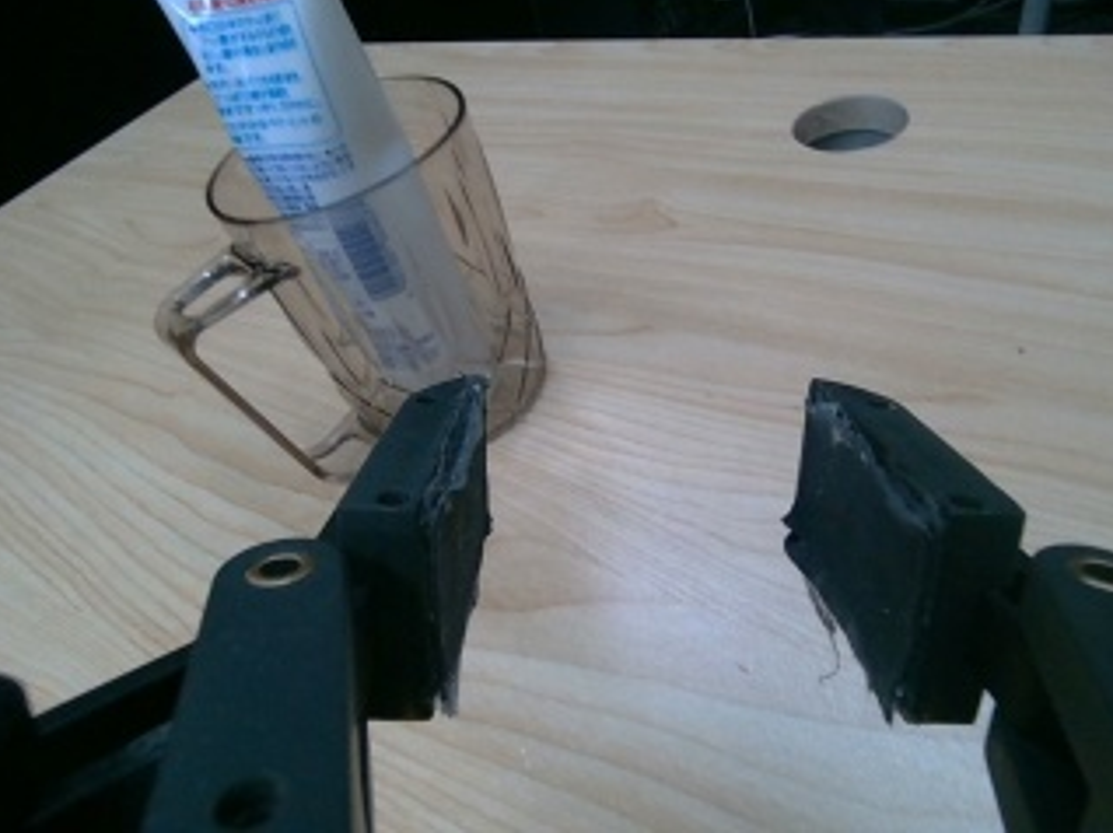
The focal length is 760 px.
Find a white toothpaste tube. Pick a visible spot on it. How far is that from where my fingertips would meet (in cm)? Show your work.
Where the fingertips would meet: pixel (643, 456), depth ≈ 11.2 cm
White toothpaste tube: pixel (271, 43), depth ≈ 18.1 cm
Forward = object depth - fingertip depth = 18.1 - 11.2 = 6.9 cm
Right of the fingertips ≈ -8.4 cm
Down from the fingertips ≈ -9.5 cm
Straight-line distance = √(forward² + right² + down²) = √(6.9² + (-8.4)² + (-9.5)²) = 14.4 cm
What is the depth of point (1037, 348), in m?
0.23
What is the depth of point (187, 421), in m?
0.31
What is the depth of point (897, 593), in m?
0.08
